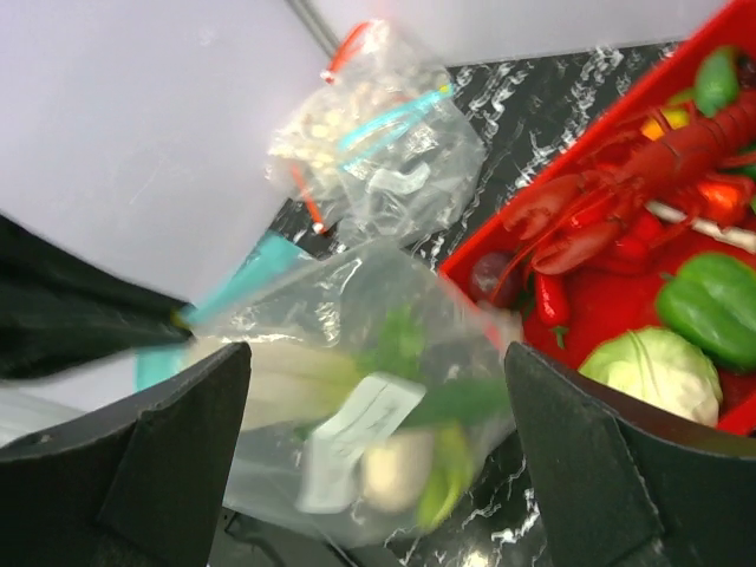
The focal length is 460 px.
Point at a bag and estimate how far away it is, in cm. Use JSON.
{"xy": [379, 152], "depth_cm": 70.2}
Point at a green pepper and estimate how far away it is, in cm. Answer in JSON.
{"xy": [706, 304], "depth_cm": 34.9}
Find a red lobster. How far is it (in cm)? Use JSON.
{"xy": [547, 215], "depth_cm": 44.5}
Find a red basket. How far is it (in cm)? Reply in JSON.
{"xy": [612, 306], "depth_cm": 45.7}
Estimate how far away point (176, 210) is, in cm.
83.7
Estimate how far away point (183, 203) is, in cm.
84.2
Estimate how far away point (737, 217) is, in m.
0.400
